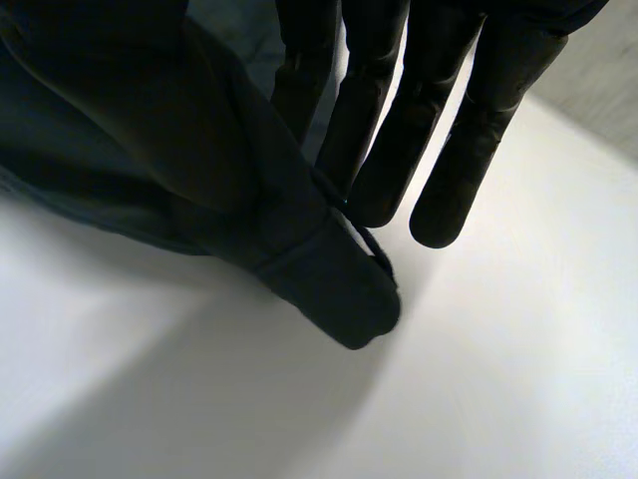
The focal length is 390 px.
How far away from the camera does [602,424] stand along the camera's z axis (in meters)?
0.259

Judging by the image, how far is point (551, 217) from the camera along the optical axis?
35.3 centimetres

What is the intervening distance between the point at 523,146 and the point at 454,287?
0.250 metres

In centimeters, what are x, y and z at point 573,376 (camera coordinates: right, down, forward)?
(18.0, 9.8, 27.1)

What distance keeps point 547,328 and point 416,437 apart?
140mm

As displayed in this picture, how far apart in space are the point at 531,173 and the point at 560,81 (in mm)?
275

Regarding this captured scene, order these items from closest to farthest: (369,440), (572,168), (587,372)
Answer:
(369,440)
(587,372)
(572,168)

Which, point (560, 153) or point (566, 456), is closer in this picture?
point (566, 456)

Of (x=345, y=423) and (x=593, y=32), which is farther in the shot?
(x=593, y=32)

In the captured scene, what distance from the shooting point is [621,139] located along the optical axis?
0.557m

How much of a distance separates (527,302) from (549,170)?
0.195 metres

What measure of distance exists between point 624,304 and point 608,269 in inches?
1.24

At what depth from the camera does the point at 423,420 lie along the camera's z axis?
22.3 centimetres

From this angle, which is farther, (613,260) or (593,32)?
(593,32)

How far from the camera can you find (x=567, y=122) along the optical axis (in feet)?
1.890

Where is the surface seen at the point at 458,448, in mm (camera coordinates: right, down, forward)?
(81, 121, 221)

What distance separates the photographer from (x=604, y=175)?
1.525ft

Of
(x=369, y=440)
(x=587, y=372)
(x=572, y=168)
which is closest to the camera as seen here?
(x=369, y=440)

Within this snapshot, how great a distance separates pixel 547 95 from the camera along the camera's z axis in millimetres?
584

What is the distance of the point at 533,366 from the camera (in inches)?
10.41

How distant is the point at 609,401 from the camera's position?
271 mm

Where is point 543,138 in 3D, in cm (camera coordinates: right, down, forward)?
(27.9, -12.0, 47.6)

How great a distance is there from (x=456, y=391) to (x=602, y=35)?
55.0 cm
